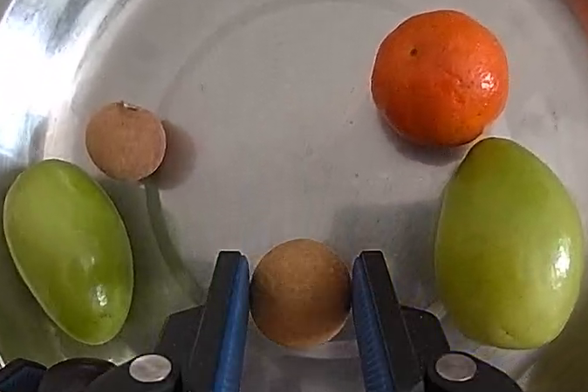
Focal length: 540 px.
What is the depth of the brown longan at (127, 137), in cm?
15.6
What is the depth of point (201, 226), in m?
0.162
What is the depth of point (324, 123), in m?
0.162
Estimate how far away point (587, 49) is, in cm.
14.3
